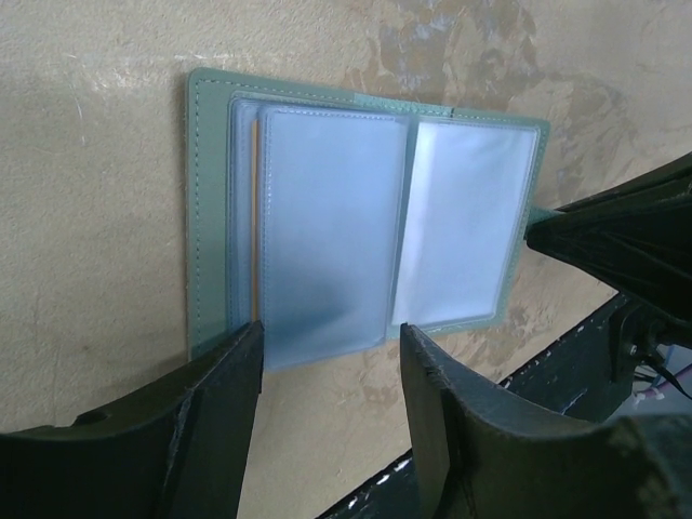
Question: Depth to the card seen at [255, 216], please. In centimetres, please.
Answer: The depth is 13.9 centimetres.

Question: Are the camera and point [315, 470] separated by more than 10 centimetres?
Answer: Yes

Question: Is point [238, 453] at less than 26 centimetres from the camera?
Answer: Yes

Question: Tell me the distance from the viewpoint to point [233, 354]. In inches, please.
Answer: Roughly 4.4 inches.

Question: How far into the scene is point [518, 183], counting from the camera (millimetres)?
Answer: I'd estimate 188 millimetres.

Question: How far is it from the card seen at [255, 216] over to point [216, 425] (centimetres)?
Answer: The distance is about 6.8 centimetres.

